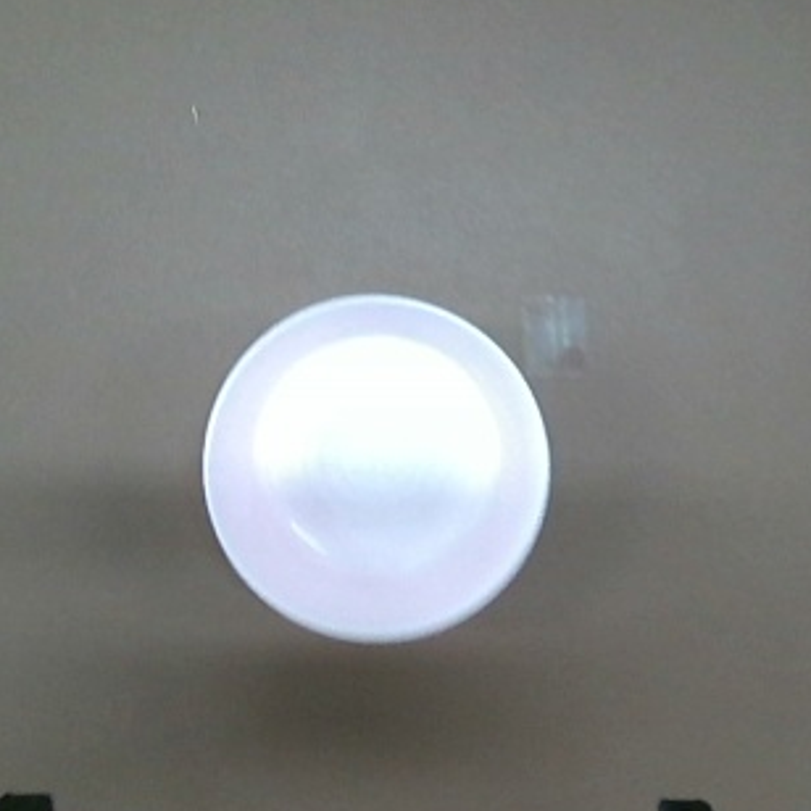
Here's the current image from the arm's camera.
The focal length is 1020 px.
is the white bowl thinner than 25 cm across
A. Yes
B. No
A
please estimate depth for the white bowl
A. 18.4 cm
B. 8.6 cm
C. 39.2 cm
C
